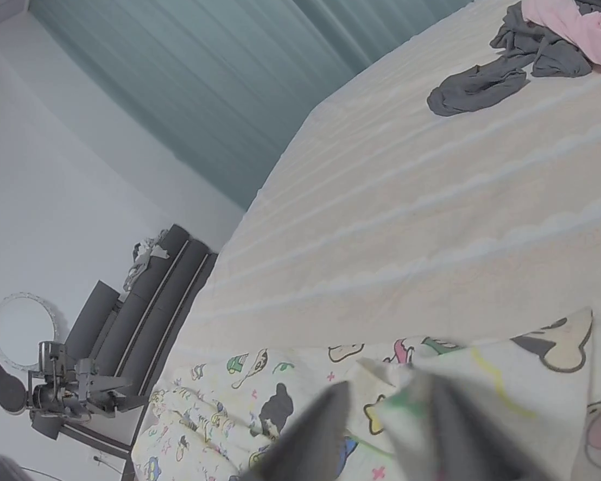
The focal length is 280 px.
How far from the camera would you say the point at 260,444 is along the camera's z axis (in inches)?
8.48

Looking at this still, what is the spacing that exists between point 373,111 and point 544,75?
1.236 feet

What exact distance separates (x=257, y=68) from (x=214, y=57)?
11.91 inches

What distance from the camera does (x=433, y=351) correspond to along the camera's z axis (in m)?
0.124

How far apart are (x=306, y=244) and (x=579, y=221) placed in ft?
1.052

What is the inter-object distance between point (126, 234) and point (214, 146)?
0.965 metres

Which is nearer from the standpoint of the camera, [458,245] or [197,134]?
[458,245]

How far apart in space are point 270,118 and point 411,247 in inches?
70.22

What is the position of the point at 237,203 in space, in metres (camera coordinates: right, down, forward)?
(-0.563, -0.319, 2.538)

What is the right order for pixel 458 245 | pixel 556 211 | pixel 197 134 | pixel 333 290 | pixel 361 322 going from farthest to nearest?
pixel 197 134 → pixel 333 290 → pixel 361 322 → pixel 458 245 → pixel 556 211

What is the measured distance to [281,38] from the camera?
1.359m

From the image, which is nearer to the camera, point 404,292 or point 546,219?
point 546,219

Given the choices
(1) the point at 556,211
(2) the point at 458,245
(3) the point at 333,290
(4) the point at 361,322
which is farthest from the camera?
(3) the point at 333,290

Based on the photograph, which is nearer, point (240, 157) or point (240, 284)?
point (240, 284)

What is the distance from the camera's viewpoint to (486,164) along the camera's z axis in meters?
0.210

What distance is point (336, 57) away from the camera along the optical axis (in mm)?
1325

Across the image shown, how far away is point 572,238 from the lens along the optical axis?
11.4cm

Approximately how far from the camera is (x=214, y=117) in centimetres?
192.9

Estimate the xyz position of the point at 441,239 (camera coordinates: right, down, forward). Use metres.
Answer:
(0.108, 0.000, 0.198)

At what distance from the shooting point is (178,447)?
0.307 meters

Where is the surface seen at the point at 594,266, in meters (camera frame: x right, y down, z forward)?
(0.154, 0.015, 0.096)

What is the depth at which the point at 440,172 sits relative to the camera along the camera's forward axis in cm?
25.5

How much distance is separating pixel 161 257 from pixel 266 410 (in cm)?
198.2
